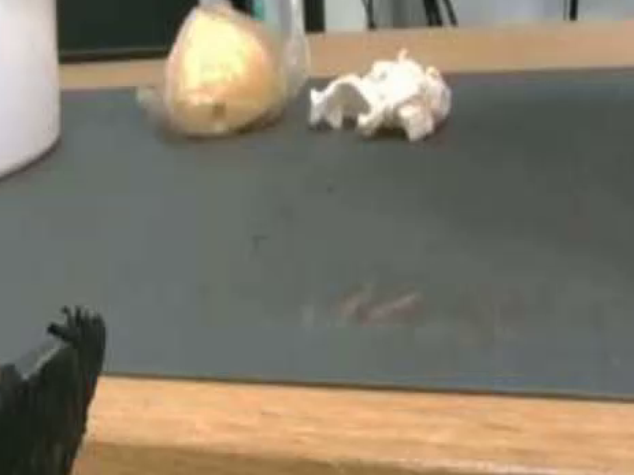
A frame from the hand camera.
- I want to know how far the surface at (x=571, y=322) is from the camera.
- Approximately 23.7 cm.
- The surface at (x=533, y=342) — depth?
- Approximately 22.8 cm.
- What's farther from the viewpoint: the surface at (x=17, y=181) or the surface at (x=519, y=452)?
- The surface at (x=17, y=181).
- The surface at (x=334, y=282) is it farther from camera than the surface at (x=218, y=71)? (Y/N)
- N.
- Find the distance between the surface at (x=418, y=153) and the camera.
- Approximately 40.6 cm.
